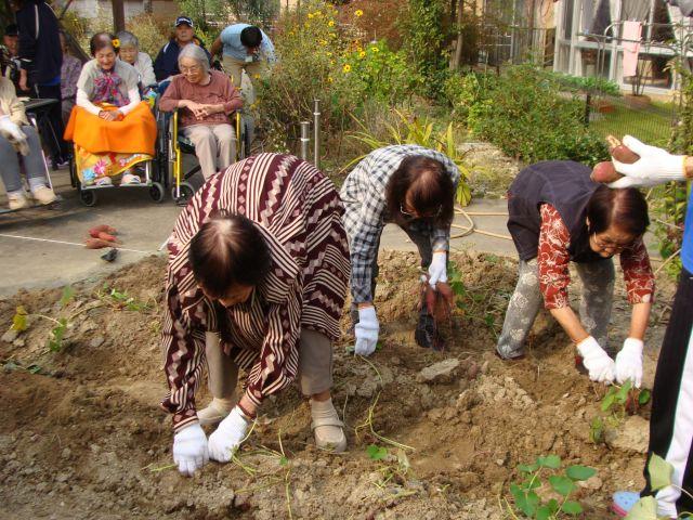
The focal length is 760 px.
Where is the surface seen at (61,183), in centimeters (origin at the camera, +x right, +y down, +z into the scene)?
(-258, -69, 689)

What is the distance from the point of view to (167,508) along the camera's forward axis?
8.43ft

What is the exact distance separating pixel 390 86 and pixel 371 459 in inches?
251

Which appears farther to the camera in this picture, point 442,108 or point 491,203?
point 442,108

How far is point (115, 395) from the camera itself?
129 inches

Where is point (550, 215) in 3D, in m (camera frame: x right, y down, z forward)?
(0.82, -0.18, 3.07)

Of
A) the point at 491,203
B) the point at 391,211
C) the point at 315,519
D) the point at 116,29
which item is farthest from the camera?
the point at 116,29

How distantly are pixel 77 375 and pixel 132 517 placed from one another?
3.96ft

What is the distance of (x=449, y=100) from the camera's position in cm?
995

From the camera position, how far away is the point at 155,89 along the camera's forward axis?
6.93 metres

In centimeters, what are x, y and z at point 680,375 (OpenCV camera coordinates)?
(103, 36, 235)

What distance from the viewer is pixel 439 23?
418 inches

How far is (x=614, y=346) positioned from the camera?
384cm

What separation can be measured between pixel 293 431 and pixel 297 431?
1cm

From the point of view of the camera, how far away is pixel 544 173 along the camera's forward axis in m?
3.36

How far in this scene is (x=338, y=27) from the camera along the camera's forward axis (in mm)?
11820

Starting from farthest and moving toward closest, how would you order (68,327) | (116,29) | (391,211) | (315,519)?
(116,29) → (68,327) → (391,211) → (315,519)

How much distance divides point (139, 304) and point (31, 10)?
395cm

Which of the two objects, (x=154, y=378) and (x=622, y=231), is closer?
(x=622, y=231)

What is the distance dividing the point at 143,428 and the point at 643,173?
2.11m

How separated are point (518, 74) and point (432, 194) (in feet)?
18.7

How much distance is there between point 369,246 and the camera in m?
3.48
